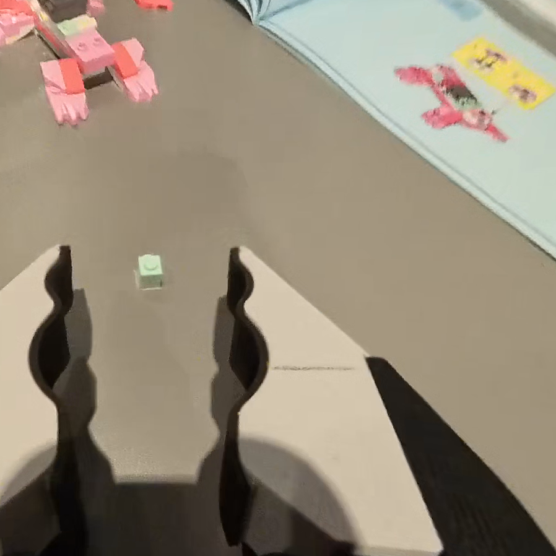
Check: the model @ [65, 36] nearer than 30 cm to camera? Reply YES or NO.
YES
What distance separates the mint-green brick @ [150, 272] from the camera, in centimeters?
17.2 cm
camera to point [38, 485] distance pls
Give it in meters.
0.063 m
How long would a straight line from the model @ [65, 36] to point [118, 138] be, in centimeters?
5.2 cm
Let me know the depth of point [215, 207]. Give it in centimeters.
20.6 cm
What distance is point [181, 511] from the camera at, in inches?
5.7 in
